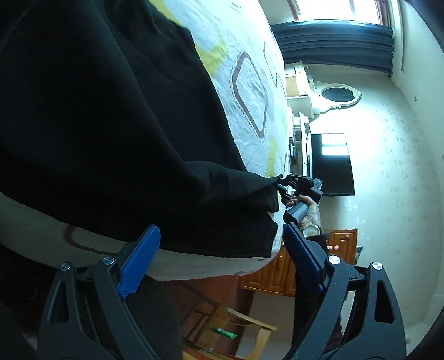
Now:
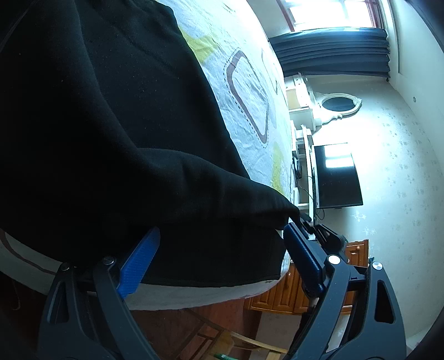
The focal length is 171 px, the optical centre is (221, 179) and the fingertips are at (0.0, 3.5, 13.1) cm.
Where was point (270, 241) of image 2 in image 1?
[263, 222]
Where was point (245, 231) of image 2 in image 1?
[242, 215]
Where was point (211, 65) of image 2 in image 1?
[220, 76]
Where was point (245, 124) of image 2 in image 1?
[245, 124]
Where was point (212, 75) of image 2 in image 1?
[221, 85]
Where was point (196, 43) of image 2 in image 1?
[207, 56]
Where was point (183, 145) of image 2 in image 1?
[203, 154]
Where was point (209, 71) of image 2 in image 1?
[218, 82]
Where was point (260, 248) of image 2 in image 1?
[254, 229]
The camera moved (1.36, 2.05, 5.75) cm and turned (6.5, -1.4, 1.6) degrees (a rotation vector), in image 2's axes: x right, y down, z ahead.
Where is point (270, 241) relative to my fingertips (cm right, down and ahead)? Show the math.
In image 1: (263, 222)
Lens distortion: small
Without the rotation = (263, 222) rotated by (-6.5, 1.4, -1.6) degrees = (271, 242)
Parallax in x = 271 - 270 = 1 px, too small to triangulate
Depth by eye ≈ 29.1 cm
Right of the camera ≈ 9.1 cm
Down from the camera ≈ 11.5 cm
From the fingertips = (right, down, depth) - fingertips = (9.1, 11.5, 29.1) - (0.0, 3.5, 13.1) = (9.1, 8.0, 16.0) cm
If I closed now, would that point be between the fingertips? no
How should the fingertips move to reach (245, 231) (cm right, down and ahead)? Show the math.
In image 1: (242, 215)
Lens distortion: small
Without the rotation = (242, 215) rotated by (-6.5, 1.4, -1.6) degrees = (248, 235)
Parallax in y = 235 - 231 = 4 px, too small to triangulate
Depth by eye ≈ 21.7 cm
Right of the camera ≈ 3.2 cm
Down from the camera ≈ 7.0 cm
From the fingertips = (right, down, depth) - fingertips = (3.2, 7.0, 21.7) - (0.0, 3.5, 13.1) = (3.2, 3.5, 8.6) cm
If I closed now, would that point be between the fingertips? no
